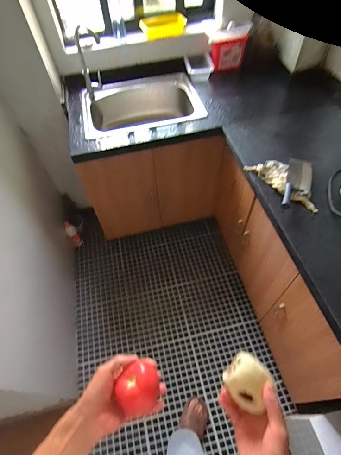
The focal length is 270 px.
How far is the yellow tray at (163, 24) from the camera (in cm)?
133.2
